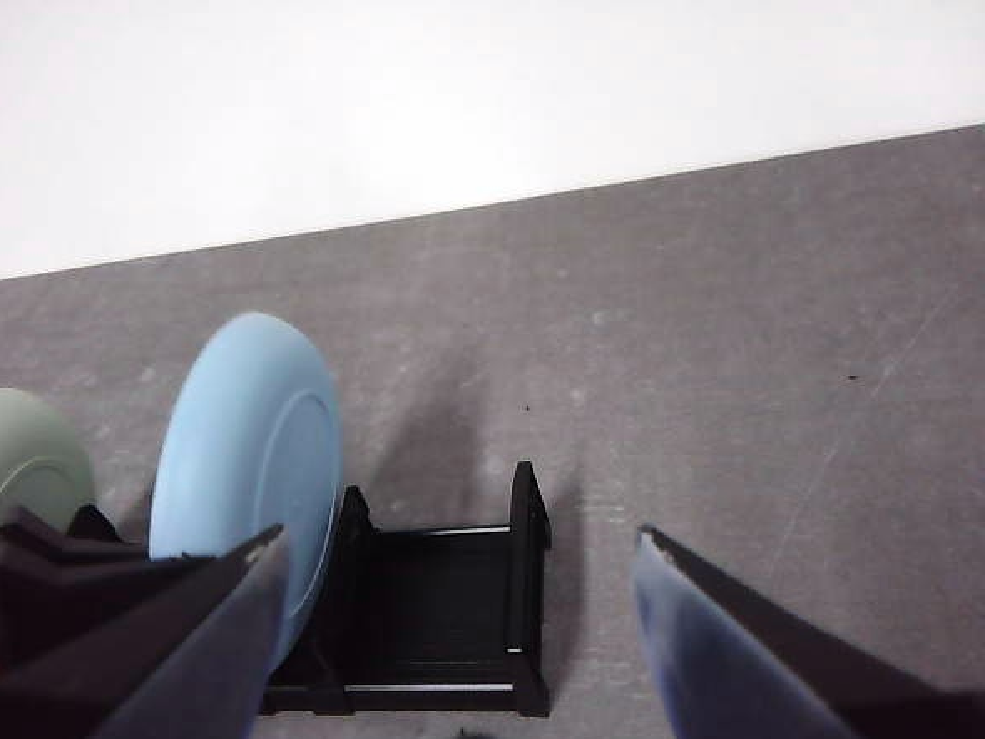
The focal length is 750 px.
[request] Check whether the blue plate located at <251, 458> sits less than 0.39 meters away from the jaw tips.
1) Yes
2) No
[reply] 1)
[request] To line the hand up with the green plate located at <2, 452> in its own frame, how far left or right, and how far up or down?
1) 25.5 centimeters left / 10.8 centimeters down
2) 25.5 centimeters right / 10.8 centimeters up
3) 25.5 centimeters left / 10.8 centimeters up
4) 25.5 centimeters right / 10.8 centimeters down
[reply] 1)
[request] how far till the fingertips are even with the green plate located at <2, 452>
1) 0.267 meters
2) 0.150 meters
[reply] 1)
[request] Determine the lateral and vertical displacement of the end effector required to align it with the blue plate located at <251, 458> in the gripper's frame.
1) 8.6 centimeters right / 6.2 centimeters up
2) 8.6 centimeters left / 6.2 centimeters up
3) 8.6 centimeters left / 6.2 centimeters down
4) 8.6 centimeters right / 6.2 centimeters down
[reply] 3)
